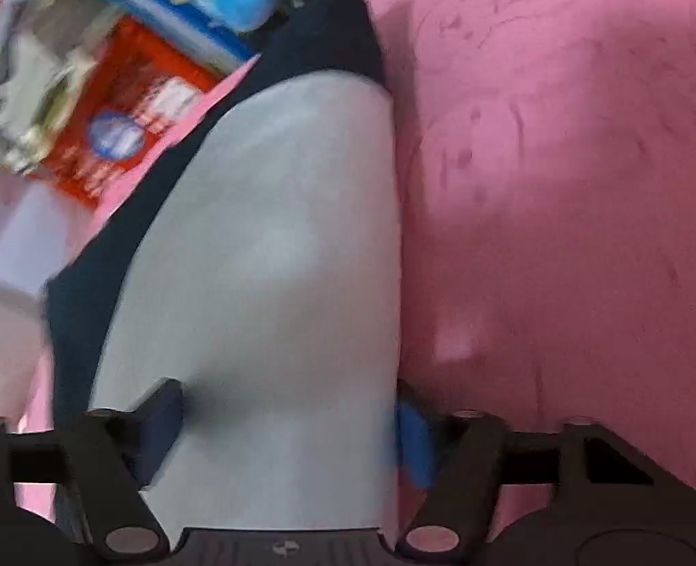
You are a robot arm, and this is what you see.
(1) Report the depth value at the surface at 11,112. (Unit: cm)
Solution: about 50.9 centimetres
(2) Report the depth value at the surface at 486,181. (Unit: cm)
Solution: about 20.5 centimetres
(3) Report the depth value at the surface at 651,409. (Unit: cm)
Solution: about 12.2 centimetres
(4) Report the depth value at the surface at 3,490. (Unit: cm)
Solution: about 5.7 centimetres
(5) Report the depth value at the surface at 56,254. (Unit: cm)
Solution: about 69.0 centimetres
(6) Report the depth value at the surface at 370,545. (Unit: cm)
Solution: about 6.1 centimetres
